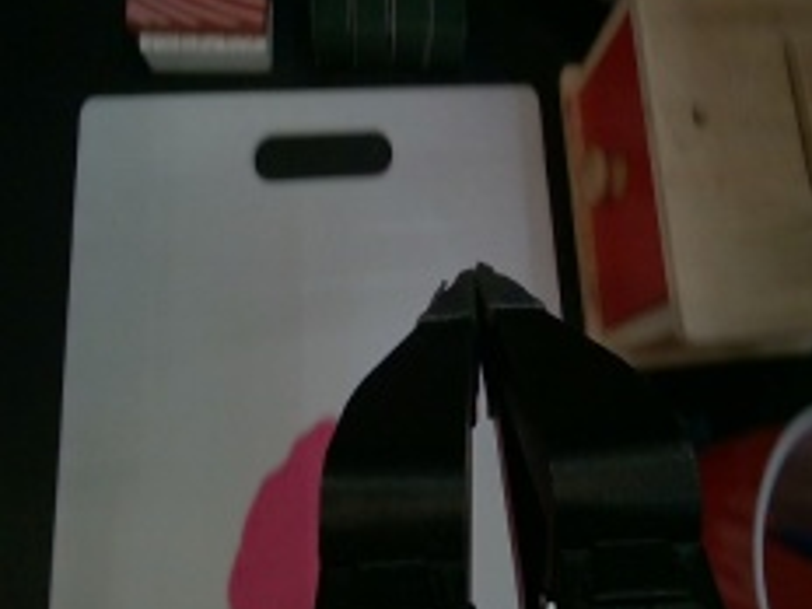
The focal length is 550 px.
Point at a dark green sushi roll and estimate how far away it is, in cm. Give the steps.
Position in the image: (386, 8)
Opposite edges: (309, 12), (467, 12)
Span in pixels = 467 - 309 = 158 px
True span ~ 10.1 cm
Distance from the camera = focal length * true span / span in pixels = 550 * 10.1 / 158 = 35.2 cm
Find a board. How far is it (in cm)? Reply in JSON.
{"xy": [211, 281], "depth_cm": 32.2}
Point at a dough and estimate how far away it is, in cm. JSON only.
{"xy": [302, 540], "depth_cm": 29.8}
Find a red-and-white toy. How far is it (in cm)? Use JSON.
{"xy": [201, 8], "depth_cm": 33.3}
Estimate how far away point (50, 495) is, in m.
0.28
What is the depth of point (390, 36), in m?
0.35
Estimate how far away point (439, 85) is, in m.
0.37
